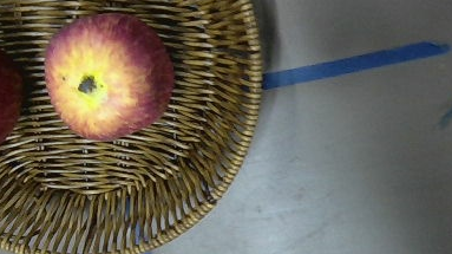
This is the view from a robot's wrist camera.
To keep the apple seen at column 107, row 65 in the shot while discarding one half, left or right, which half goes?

right

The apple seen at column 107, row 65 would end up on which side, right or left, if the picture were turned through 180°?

right

